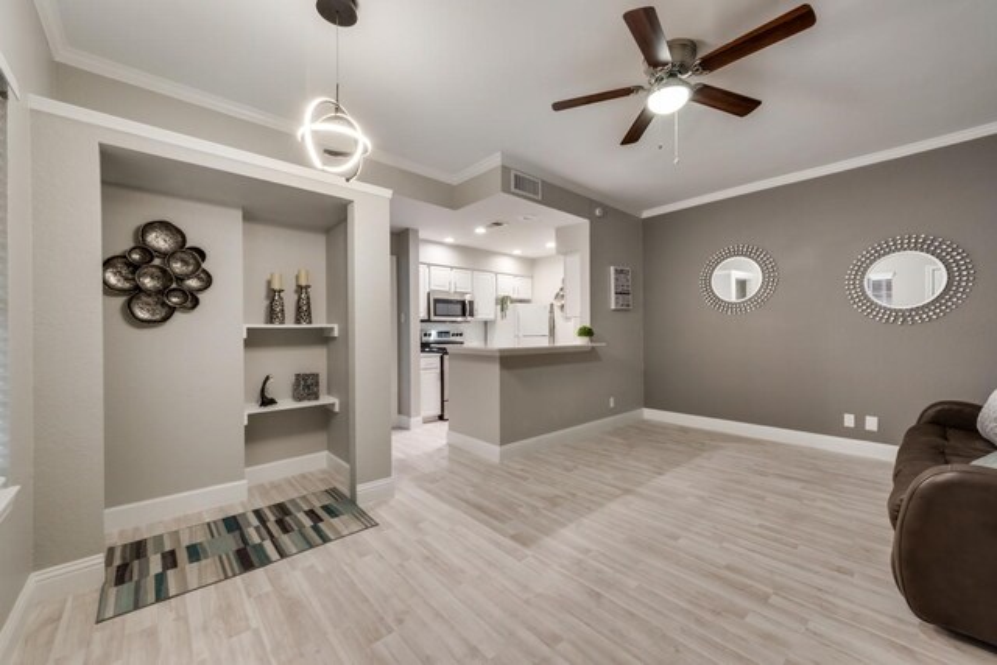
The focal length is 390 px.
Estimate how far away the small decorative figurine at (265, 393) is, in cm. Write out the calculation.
Endpoints: (265, 375), (273, 405)
Physical size ≈ 24.4 cm
Size in the image = √((273 - 265)² + (405 - 375)²) = 31 px
Distance = focal length · physical size / size in the image = 390 · 24.4 / 31 = 307.0 cm
